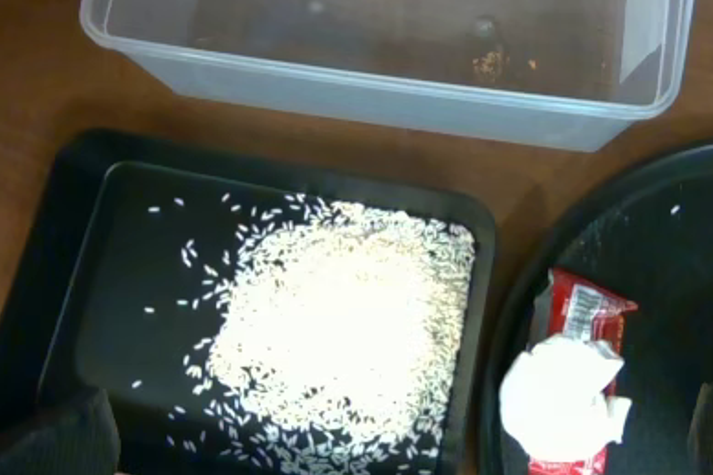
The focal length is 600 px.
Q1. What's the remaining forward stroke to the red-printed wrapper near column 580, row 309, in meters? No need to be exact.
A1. 0.20m.

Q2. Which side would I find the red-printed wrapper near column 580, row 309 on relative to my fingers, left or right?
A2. Right.

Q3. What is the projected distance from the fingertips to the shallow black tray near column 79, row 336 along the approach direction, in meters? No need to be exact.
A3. 0.23m.

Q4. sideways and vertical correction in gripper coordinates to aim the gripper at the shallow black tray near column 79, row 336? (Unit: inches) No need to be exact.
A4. Left: 8in; down: 7in.

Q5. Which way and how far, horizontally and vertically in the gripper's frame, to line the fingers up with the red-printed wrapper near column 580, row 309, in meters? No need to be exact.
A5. Right: 0.09m; down: 0.12m.

